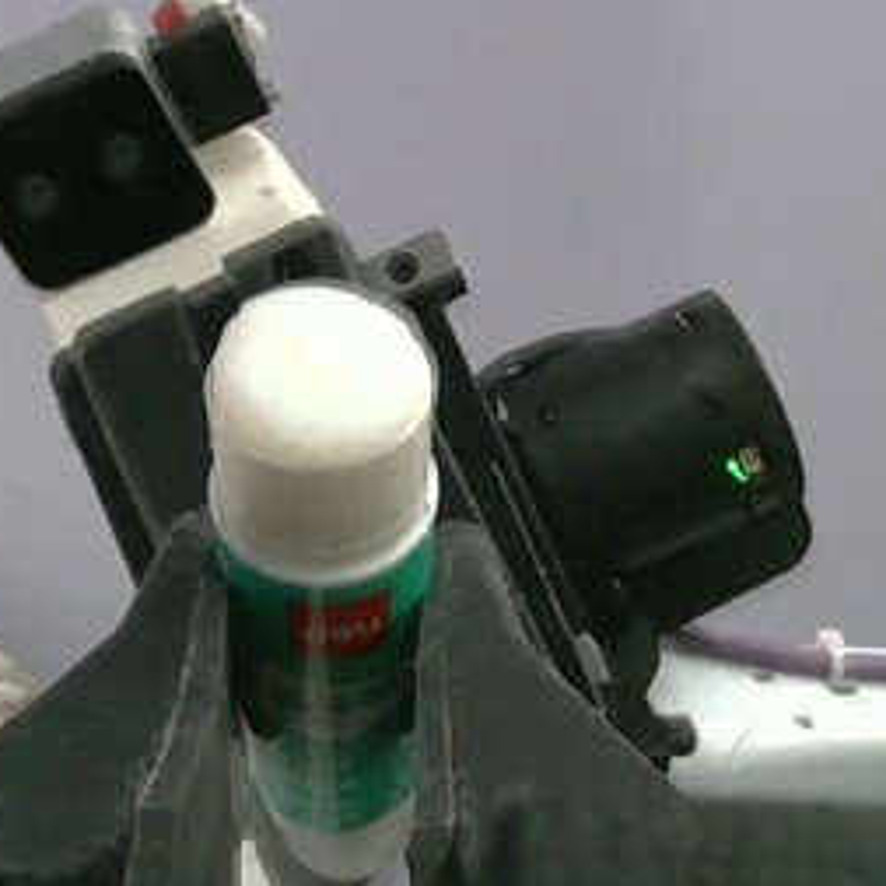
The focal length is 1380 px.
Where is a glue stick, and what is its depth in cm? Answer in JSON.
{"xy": [320, 372], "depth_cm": 11.0}
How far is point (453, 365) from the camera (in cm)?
26.0
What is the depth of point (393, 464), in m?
0.111
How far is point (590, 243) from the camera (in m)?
0.753
